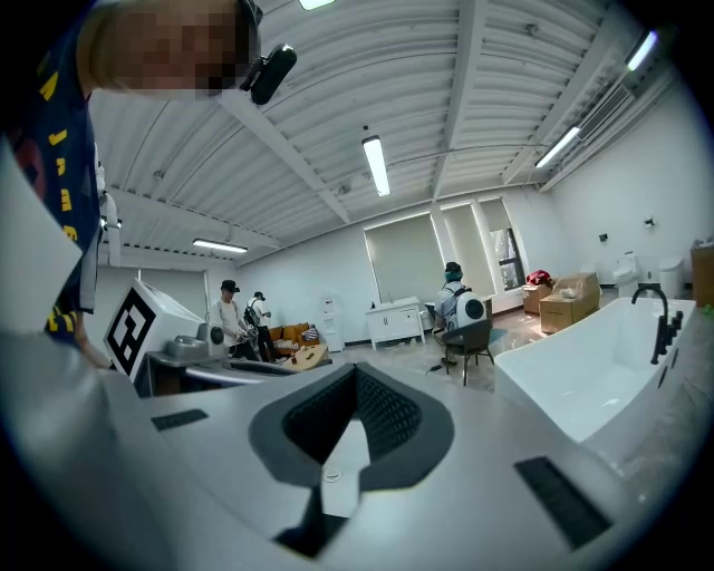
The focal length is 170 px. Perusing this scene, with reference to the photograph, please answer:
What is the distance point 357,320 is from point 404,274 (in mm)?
1439

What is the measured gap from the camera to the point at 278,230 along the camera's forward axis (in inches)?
138.24

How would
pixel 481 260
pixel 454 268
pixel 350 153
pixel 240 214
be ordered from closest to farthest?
pixel 454 268
pixel 350 153
pixel 240 214
pixel 481 260

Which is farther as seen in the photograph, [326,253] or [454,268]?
[326,253]

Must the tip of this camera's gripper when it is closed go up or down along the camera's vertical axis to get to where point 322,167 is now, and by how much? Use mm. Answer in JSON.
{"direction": "up", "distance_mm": 1635}

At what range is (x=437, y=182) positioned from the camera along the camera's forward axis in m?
2.593

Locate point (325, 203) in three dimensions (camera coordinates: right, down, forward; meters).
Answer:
(-0.597, -1.473, 2.966)

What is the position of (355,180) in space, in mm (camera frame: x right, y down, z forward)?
(-26, -1646, 2476)

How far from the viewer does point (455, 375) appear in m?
1.596

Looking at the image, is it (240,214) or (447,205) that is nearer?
(240,214)

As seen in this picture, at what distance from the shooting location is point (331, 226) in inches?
146.51

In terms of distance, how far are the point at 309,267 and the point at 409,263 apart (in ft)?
7.696

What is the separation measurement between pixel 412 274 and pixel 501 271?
7.263 ft

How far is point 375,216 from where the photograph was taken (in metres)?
3.729

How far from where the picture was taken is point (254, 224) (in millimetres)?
2967

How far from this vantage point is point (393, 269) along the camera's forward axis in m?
3.617

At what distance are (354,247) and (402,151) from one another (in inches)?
86.78

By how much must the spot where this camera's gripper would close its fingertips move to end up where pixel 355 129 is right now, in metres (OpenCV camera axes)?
(-0.012, -1.789, 1.426)

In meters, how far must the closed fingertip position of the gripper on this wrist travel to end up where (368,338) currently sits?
3.697

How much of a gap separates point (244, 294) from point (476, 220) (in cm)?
639.4

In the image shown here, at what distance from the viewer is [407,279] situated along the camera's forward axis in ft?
11.608

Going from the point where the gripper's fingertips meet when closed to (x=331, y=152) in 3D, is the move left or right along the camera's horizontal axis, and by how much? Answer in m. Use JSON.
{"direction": "left", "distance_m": 0.310}

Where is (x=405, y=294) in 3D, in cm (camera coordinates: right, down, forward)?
(104.4, 28.5, 352.4)

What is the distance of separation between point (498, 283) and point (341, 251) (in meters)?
3.594

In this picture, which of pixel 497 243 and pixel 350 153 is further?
pixel 497 243

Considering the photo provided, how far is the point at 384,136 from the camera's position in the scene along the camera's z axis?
169.5 centimetres

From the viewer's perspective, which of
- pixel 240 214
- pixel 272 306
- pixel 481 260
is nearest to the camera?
pixel 240 214
